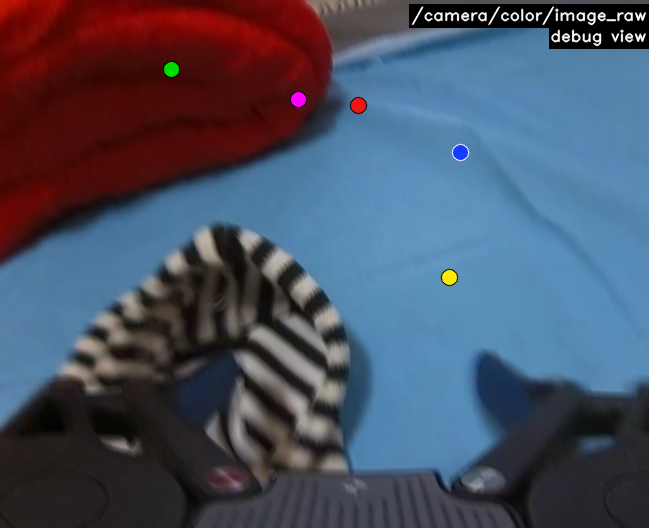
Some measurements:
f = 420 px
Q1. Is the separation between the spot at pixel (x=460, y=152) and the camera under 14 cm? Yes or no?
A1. No

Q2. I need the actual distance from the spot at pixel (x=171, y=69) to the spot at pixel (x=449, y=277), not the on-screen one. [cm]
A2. Roughly 25.2 cm

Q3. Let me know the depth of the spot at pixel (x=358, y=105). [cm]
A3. Roughly 40.1 cm

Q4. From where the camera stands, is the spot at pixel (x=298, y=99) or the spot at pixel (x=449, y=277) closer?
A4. The spot at pixel (x=449, y=277)

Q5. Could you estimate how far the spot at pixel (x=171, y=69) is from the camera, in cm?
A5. Roughly 29.5 cm

